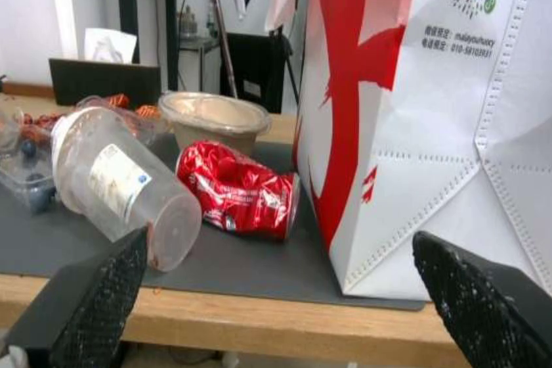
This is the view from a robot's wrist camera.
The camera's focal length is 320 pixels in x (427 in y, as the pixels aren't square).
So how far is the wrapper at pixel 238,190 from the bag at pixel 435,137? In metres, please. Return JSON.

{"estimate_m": 0.181}

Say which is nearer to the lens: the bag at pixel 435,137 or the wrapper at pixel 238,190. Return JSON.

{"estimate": "bag"}

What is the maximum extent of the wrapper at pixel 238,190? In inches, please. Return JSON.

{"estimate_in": 5.4}

